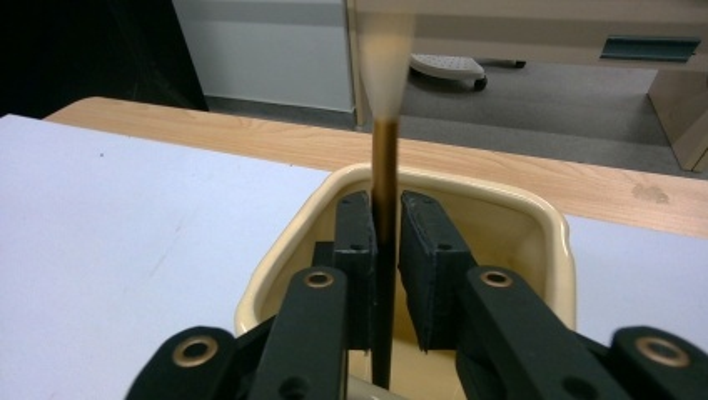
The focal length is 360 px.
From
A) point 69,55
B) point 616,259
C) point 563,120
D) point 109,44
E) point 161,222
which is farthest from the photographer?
point 563,120

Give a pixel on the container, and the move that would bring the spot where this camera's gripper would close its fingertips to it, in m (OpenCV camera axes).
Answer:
[535, 242], offset (0.049, 0.007, 0.003)

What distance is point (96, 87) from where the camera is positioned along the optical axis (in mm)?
1211

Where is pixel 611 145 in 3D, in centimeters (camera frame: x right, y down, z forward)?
(96.2, -20.0, 134.0)

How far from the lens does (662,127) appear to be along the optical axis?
1.38 meters

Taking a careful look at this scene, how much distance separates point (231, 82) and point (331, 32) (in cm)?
54.8

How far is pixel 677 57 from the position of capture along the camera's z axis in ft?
3.33

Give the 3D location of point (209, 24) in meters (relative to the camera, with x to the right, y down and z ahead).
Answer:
(-0.569, -0.696, 1.427)

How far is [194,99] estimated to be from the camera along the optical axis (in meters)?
1.56

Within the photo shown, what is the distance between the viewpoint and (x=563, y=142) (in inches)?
54.33

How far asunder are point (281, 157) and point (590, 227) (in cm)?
27.0

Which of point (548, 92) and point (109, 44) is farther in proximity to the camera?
point (548, 92)

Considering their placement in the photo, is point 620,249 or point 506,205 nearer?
point 506,205

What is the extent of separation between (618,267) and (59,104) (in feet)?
4.78

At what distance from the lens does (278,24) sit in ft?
4.41

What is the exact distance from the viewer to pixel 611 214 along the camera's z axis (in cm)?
27.9

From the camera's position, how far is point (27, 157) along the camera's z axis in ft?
1.22

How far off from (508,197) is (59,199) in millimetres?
367
